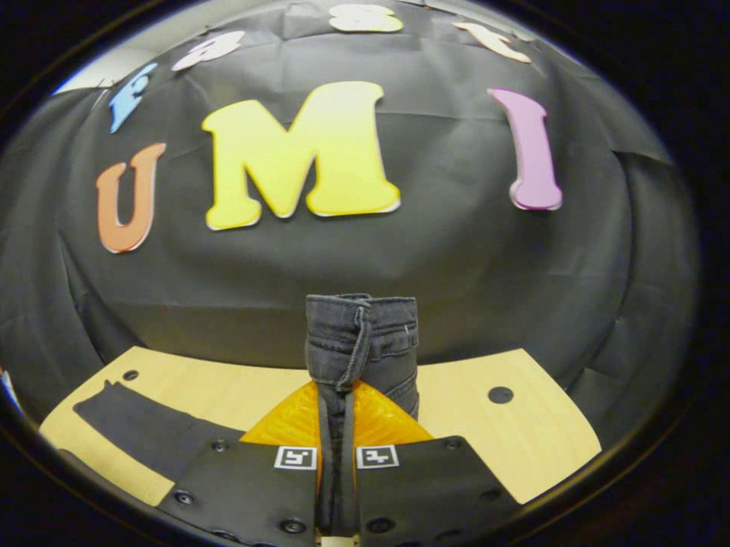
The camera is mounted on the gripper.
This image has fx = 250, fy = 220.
In this image, the depth of point 230,337 is roughly 0.470 meters.
In camera coordinates, point 128,300 has a depth of 0.426 meters.
The depth of point 361,341 is 0.122 meters.
From point 361,341 to point 331,407 it is 0.044 meters.
The camera is separated from point 363,138 by 0.388 meters.
Between point 436,358 and point 331,407, the one that comes first in depth is point 331,407.
The estimated depth of point 236,138 from the camera is 0.368 meters.
The distance of point 128,300 from point 436,358 is about 0.816 meters.
